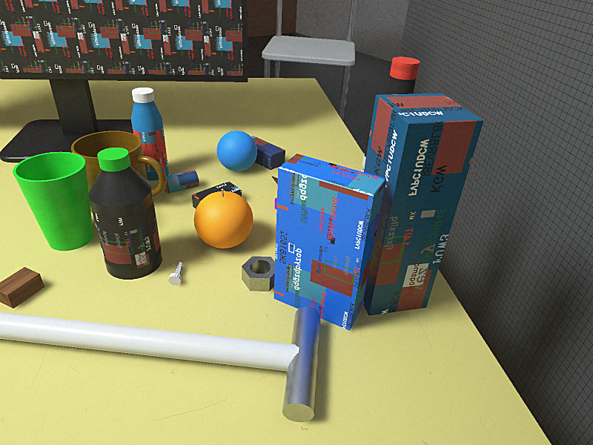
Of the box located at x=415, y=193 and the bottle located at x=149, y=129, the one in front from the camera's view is the box.
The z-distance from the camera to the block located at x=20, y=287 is 0.459 m.
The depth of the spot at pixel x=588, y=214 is 0.609 m.
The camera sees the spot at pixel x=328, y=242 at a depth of 0.413 m.
